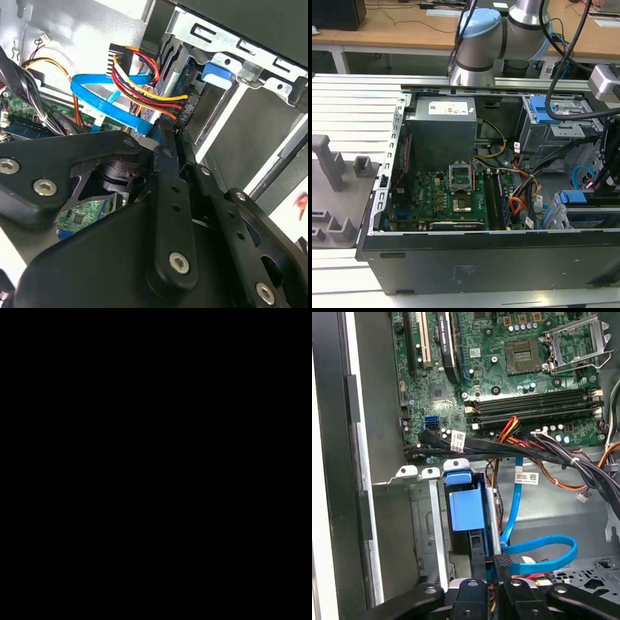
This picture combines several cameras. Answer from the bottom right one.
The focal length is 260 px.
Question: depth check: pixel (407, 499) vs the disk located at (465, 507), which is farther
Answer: pixel (407, 499)

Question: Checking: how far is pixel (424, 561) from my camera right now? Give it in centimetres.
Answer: 32.4

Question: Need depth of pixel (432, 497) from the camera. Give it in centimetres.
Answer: 17.6

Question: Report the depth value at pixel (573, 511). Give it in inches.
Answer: 12.4

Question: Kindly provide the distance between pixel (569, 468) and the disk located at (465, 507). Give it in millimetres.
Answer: 195

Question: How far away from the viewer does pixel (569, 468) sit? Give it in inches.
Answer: 12.4

